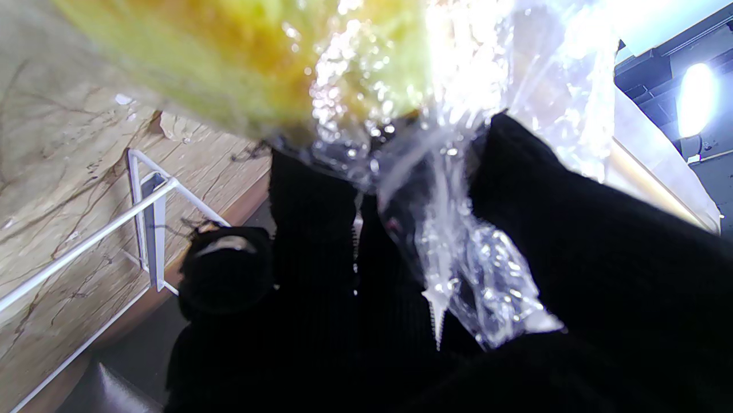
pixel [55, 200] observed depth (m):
0.157
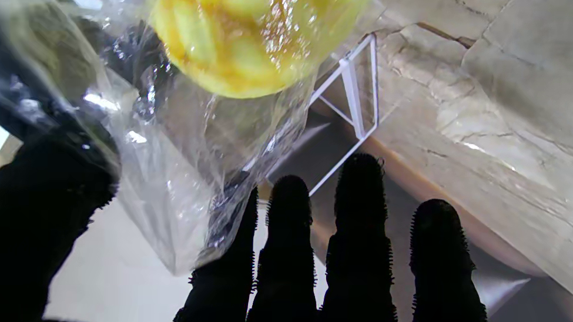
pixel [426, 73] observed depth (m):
0.230
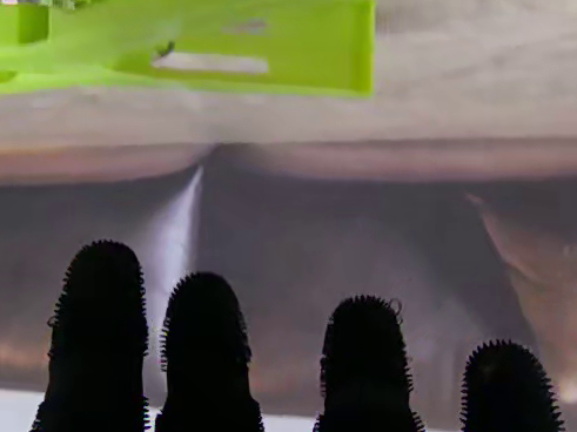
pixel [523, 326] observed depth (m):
0.470
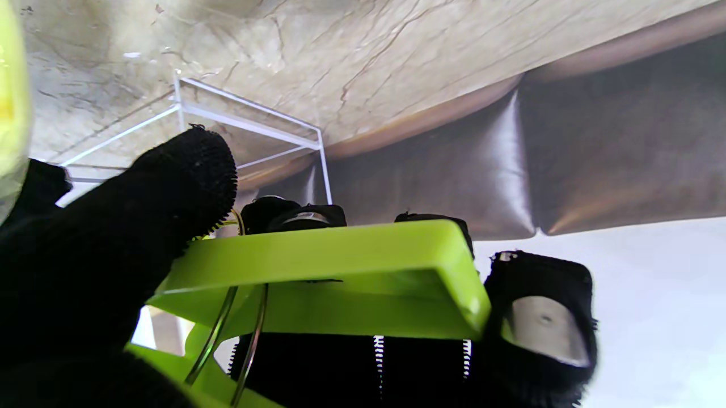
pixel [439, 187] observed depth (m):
0.474
